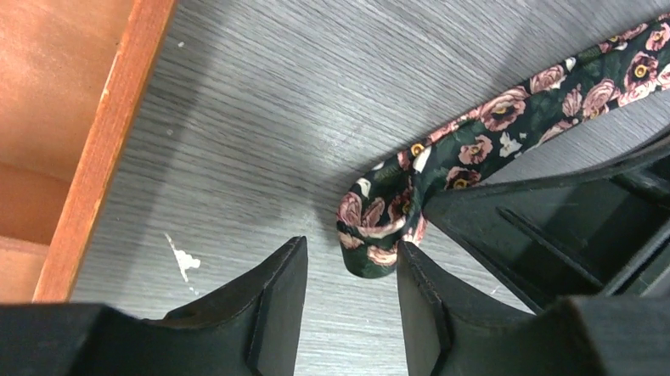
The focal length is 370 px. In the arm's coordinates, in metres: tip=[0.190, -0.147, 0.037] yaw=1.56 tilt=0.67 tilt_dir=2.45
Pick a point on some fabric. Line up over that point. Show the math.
Fabric: pixel (660, 55)
Where the gripper would land: (325, 225)
Error right in the image ~ 0.201 m
Error up in the image ~ 0.076 m
Image right, in the arm's axes = (cos(yaw), sin(yaw)) = (cos(1.56), sin(1.56)) = (0.011, 1.000)
Image up, in the arm's axes = (-sin(yaw), cos(yaw)) = (-1.000, 0.011)
Move = error right * image right + error up * image up = 0.201 * (0.011, 1.000) + 0.076 * (-1.000, 0.011) = (-0.074, 0.202) m
New position = tip + move = (0.190, -0.147) + (-0.074, 0.202) = (0.116, 0.055) m
Length of the move = sqrt((-0.074)**2 + 0.202**2) = 0.215 m
Already lined up (within 0.02 m)? 0.215 >= 0.02, so no
